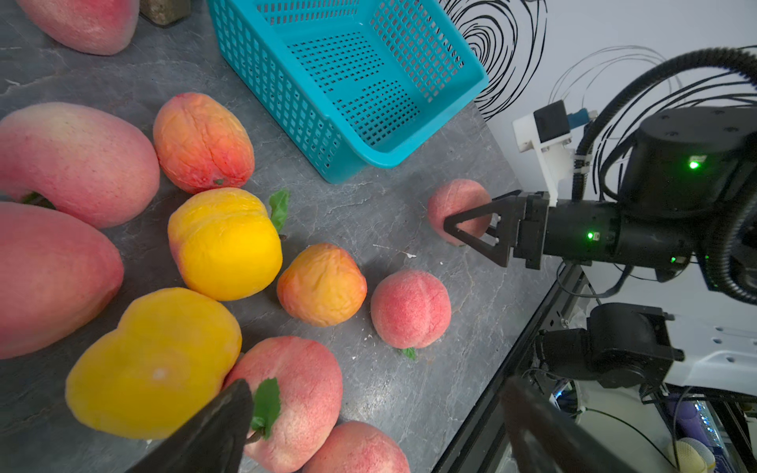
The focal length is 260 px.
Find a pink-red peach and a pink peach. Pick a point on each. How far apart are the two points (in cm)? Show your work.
Pink-red peach: pixel (411, 309), depth ≈ 24.1 cm
Pink peach: pixel (461, 194), depth ≈ 30.7 cm
Offset across the image ≈ 12.8 cm
Depth offset = 30.7 - 24.1 = 6.6 cm
Straight-line distance = √(offset across the image² + depth offset²) = √(12.8² + 6.6²) = 14.4 cm
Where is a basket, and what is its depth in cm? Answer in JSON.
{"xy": [361, 73], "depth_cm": 42.4}
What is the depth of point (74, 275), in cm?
13.9
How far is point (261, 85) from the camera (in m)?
0.28
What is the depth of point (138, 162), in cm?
17.4
